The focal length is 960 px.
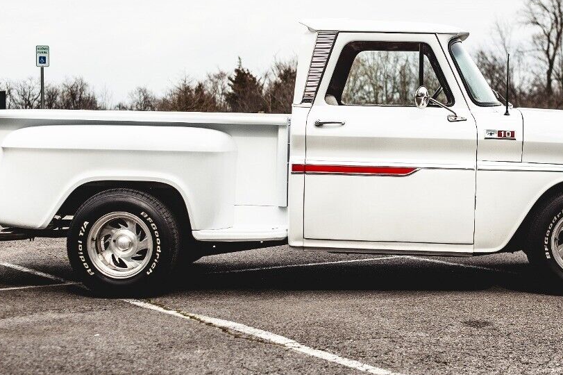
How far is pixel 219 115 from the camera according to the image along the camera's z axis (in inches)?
281

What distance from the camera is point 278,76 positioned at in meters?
17.9

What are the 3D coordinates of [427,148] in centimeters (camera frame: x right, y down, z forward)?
(109, -29, 708)

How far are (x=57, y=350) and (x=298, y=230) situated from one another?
2.16 m

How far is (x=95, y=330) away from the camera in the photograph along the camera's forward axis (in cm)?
613

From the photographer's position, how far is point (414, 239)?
7.13 metres

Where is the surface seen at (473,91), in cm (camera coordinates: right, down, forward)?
(146, -73, 721)

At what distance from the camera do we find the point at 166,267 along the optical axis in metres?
7.10

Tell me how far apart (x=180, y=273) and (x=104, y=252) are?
125cm

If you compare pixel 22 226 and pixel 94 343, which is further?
pixel 22 226

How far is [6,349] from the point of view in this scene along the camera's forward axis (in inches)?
222

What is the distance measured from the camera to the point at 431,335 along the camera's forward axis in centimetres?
600

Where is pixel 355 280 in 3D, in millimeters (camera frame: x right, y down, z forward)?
(630, 791, 8121)

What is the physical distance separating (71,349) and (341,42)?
311cm

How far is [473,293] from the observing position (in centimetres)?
749

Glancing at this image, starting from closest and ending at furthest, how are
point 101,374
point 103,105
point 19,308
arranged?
point 101,374, point 19,308, point 103,105

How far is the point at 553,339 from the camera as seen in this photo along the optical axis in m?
5.86

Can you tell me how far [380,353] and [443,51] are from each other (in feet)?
8.82

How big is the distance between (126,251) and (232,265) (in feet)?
6.31

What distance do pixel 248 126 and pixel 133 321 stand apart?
168 cm

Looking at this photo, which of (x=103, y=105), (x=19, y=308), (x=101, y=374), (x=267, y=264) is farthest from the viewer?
(x=103, y=105)

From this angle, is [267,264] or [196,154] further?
[267,264]

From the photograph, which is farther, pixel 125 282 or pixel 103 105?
pixel 103 105
